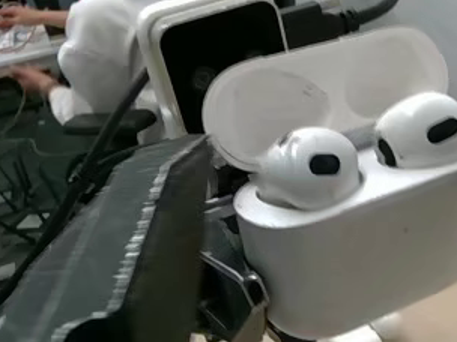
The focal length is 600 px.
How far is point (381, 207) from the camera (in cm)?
11.0
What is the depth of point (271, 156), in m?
0.113
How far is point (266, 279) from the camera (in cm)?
12.8
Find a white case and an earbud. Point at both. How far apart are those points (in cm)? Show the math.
White case: at (343, 264), depth ≈ 11.6 cm
Earbud: at (424, 132), depth ≈ 11.4 cm
Offset in the image plane ≈ 3.0 cm
Depth offset = 11.6 - 11.4 = 0.2 cm
Total distance = √(offset in the image plane² + depth offset²) = √(3.0² + 0.2²) = 3.0 cm
